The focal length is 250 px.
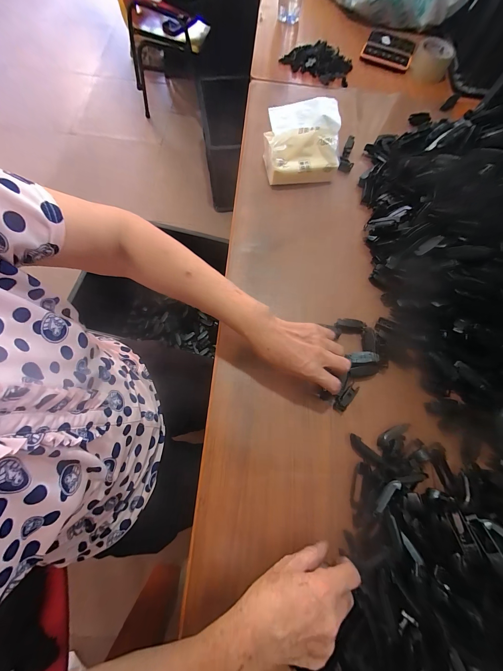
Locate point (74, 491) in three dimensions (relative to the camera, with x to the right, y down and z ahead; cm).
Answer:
(-18.4, 16.2, 25.9)

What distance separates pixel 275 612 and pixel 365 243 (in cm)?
54.7

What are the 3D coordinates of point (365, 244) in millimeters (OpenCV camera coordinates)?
(222, -178, 485)

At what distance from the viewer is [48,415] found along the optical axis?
0.756 ft

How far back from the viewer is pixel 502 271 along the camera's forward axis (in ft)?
1.168

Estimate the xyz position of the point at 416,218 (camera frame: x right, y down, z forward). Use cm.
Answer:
(28.9, -20.5, 43.5)

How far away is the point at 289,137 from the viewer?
18.13 inches

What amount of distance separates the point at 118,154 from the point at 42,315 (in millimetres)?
1701

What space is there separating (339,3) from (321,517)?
53.91 inches

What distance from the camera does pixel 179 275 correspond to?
30.4 centimetres

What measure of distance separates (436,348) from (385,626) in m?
0.350

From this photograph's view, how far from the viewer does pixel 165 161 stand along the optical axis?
1.407 m

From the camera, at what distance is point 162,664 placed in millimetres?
231

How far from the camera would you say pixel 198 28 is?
3.653 ft

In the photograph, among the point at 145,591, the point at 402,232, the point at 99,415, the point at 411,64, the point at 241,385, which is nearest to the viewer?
the point at 99,415

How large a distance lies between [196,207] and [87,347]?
1509 millimetres

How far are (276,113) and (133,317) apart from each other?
867 millimetres

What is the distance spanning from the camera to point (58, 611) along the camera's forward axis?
1.759 ft

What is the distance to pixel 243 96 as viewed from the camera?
1011 mm

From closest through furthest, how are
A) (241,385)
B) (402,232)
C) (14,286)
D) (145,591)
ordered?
1. (14,286)
2. (241,385)
3. (402,232)
4. (145,591)

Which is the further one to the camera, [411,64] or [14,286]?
[411,64]

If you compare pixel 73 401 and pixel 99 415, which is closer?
pixel 73 401

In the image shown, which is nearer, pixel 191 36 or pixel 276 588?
pixel 276 588
